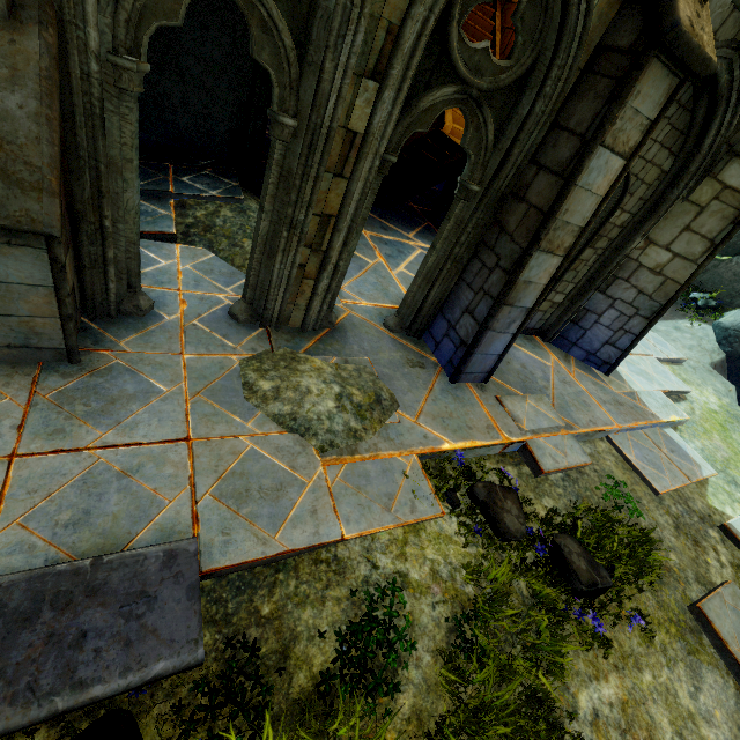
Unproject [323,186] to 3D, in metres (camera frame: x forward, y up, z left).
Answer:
(3.61, 1.79, 0.46)

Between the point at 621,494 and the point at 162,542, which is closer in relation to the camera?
the point at 162,542

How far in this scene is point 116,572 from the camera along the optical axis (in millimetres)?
2270

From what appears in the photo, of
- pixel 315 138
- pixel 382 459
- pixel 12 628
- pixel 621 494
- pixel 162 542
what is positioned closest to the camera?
pixel 12 628

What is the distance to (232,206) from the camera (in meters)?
5.93

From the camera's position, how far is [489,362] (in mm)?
5258

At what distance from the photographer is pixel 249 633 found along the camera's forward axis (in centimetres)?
250

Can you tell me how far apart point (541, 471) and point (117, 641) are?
4463 mm

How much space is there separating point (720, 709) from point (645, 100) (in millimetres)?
5882

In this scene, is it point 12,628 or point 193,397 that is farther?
point 193,397

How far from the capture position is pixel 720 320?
11.8 meters

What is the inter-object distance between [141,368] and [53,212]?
1531 millimetres

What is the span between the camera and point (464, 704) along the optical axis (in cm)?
254

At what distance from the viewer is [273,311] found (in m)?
4.42

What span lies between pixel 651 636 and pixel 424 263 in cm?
484

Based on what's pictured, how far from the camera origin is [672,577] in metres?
4.44

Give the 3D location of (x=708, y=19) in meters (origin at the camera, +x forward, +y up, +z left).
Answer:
(3.32, 3.15, -3.03)

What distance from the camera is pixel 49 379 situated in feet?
10.0

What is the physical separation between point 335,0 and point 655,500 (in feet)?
22.7

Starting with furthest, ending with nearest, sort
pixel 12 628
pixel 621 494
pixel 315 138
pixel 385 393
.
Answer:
1. pixel 621 494
2. pixel 385 393
3. pixel 315 138
4. pixel 12 628

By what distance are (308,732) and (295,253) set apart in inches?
149

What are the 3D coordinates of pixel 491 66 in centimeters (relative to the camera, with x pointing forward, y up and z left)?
(349, 286, -115)

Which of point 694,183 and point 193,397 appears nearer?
point 193,397
